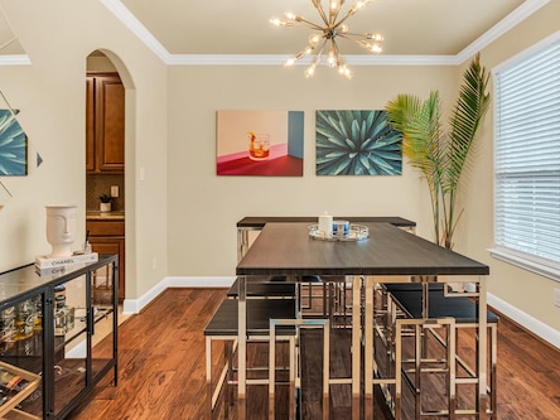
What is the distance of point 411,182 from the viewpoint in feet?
14.0

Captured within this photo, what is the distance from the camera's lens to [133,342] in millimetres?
3006

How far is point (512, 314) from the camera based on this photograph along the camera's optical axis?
3298mm

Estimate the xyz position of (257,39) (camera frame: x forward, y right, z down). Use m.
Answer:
(3.69, -0.21, -1.68)

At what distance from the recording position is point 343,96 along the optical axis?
4.22 meters

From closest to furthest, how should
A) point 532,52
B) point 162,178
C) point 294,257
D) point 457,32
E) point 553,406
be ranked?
1. point 294,257
2. point 553,406
3. point 532,52
4. point 457,32
5. point 162,178

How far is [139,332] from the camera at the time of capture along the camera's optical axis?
320 centimetres

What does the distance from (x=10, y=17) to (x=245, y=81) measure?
2552 millimetres

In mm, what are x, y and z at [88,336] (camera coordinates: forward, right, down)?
(2120, -1005, 660)

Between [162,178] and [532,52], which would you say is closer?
[532,52]

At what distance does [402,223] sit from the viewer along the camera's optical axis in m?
3.34

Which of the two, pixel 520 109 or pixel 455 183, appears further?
pixel 455 183

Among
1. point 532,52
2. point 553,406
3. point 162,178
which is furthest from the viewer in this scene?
point 162,178

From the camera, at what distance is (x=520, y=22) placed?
3033 mm

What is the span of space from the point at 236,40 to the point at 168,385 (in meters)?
3.05

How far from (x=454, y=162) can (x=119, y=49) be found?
10.9ft

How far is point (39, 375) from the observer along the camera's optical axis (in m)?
1.74

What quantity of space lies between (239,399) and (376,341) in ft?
5.11

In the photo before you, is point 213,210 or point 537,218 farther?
point 213,210

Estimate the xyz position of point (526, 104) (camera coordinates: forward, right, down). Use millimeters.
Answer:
(3035, 2037, -876)

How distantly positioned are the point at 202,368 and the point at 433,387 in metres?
1.42

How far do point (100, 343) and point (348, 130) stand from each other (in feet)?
10.2

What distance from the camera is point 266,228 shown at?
2571mm
